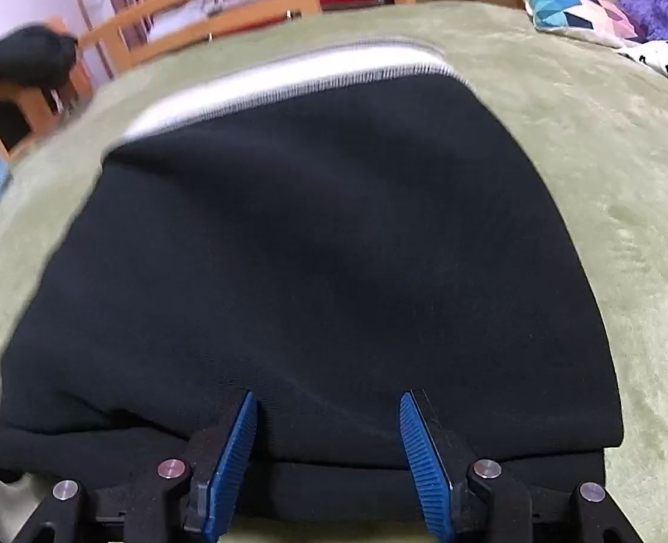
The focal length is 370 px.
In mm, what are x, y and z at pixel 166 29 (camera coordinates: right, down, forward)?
(-900, -1363, 1572)

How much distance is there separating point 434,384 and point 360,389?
1.00 inches

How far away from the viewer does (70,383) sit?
132 millimetres

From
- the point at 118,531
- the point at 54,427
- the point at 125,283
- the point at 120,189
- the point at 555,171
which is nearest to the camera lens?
the point at 118,531

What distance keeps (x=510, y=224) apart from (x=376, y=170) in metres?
0.065

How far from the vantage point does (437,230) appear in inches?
5.79

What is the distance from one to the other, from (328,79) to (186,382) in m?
0.186

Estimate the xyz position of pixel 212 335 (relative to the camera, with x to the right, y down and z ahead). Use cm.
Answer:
(-4.9, 2.5, 14.3)

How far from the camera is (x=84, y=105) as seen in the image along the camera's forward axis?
945 mm

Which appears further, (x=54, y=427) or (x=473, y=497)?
(x=54, y=427)

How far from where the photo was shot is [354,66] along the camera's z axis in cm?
20.9

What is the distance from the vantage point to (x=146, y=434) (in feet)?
0.415

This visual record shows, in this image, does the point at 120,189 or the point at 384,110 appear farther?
the point at 120,189

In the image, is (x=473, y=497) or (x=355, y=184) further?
(x=355, y=184)

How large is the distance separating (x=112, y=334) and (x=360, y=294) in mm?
113

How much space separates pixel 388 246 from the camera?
0.482 ft

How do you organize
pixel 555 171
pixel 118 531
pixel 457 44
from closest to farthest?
1. pixel 118 531
2. pixel 555 171
3. pixel 457 44

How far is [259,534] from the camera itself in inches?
5.04

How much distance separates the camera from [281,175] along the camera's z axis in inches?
6.95

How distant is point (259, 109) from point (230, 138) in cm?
2.9

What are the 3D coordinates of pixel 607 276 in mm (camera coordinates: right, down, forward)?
(165, -2, 180)

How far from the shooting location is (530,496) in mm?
59

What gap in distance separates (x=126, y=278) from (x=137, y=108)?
0.695 m
